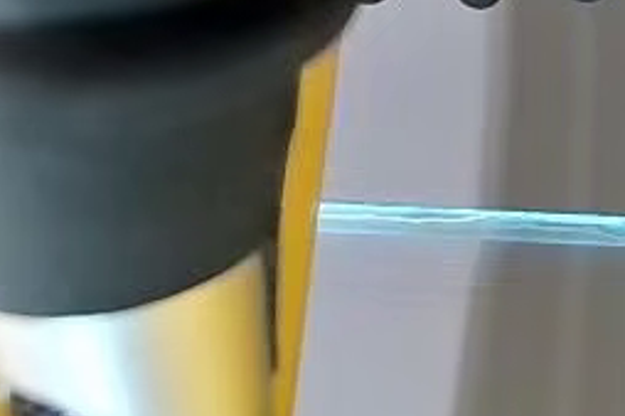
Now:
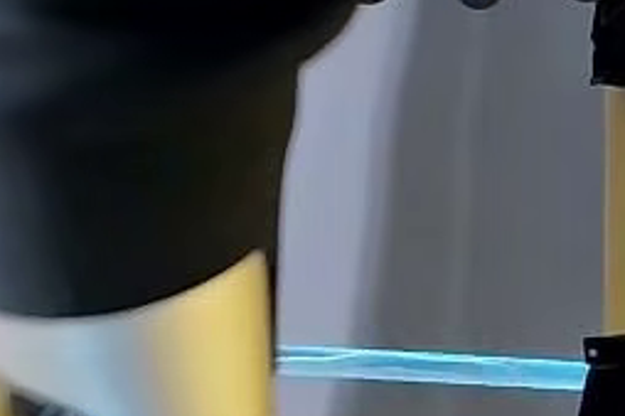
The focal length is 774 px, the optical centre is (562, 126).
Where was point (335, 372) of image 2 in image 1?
[473, 234]
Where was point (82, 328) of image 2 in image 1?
on the gripper
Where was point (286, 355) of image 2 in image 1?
[424, 216]
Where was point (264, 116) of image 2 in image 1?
on the gripper
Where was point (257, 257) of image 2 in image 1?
on the gripper
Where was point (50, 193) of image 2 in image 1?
on the gripper
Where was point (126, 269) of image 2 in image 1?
on the gripper
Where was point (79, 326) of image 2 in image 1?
on the gripper
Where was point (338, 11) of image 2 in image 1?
on the gripper
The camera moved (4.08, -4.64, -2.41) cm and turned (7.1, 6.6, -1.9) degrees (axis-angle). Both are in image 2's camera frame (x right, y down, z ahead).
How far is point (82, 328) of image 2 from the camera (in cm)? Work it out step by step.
Match in image 1: it moves with the camera, so can't triangulate
Depth ≈ 6.2 cm
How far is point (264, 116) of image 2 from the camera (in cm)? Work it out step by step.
Match in image 1: it moves with the camera, so can't triangulate
Depth ≈ 6.1 cm
